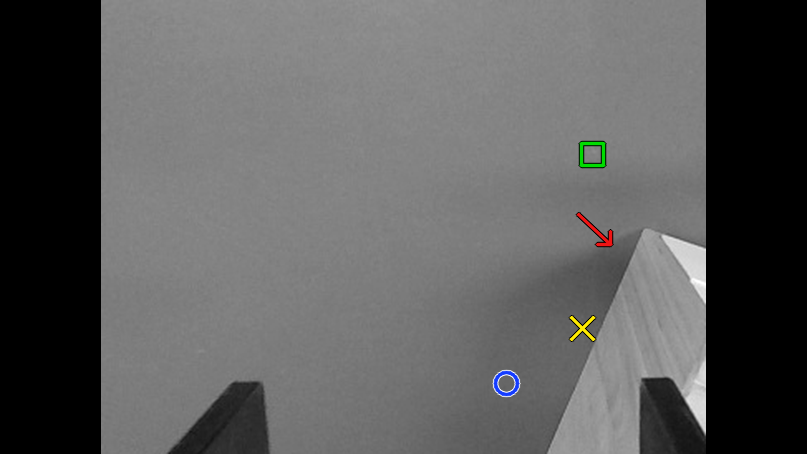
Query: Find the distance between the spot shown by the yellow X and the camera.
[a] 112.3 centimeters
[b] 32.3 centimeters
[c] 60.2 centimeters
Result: c
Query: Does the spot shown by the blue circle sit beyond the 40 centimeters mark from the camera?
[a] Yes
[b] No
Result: a
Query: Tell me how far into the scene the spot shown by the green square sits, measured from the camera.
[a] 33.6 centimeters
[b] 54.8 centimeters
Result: b
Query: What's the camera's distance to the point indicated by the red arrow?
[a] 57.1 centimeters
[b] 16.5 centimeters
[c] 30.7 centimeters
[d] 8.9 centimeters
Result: a
